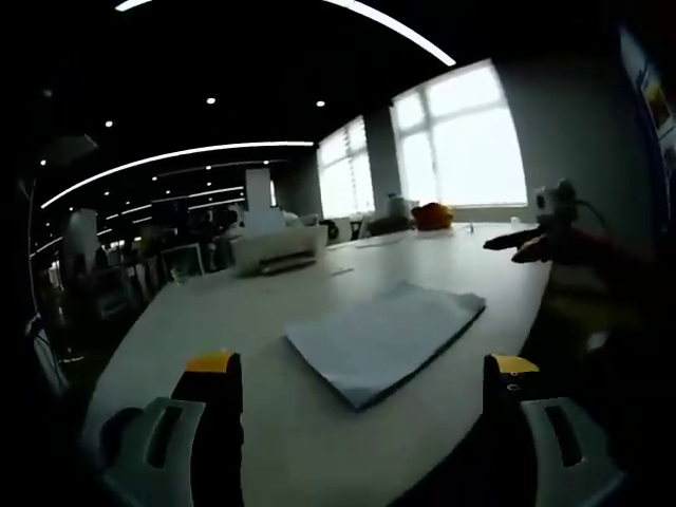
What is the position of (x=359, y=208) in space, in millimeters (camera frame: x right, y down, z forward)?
(27, -815, 3951)

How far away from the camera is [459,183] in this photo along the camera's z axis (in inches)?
93.11

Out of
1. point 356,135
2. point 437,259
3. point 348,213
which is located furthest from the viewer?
point 348,213

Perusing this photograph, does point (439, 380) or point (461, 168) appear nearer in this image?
point (439, 380)

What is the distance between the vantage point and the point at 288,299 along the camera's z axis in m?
0.52

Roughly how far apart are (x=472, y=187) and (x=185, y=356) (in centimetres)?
272.0

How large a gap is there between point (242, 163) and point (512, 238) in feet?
18.43

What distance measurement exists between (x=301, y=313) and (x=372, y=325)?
162 mm

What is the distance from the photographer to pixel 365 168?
360.2 centimetres

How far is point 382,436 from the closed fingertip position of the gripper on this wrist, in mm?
111

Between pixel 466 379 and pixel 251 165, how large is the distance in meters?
6.17

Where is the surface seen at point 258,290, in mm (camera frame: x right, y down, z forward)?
(-296, 110, 606)

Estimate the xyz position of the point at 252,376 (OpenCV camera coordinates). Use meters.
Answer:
(-0.137, 0.159, 0.234)

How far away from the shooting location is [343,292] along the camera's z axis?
1.747 feet

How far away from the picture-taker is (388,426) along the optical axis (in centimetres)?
15.4

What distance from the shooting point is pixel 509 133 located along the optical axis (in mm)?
1686

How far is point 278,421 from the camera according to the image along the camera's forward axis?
0.534 feet

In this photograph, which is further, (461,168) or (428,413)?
(461,168)

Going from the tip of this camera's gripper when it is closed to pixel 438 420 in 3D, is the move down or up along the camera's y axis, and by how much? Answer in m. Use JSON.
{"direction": "down", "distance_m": 0.099}

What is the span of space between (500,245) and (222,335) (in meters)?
0.55

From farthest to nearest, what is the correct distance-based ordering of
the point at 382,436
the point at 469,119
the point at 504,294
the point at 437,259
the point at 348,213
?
1. the point at 348,213
2. the point at 469,119
3. the point at 437,259
4. the point at 504,294
5. the point at 382,436

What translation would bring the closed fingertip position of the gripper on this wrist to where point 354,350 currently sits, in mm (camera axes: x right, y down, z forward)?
(-3, 80, 159)

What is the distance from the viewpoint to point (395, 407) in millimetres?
177

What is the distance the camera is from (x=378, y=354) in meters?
0.27

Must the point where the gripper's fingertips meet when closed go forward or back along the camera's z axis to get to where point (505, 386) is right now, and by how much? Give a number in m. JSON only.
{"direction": "back", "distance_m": 0.058}

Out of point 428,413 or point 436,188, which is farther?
point 436,188

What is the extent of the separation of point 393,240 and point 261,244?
74.8cm
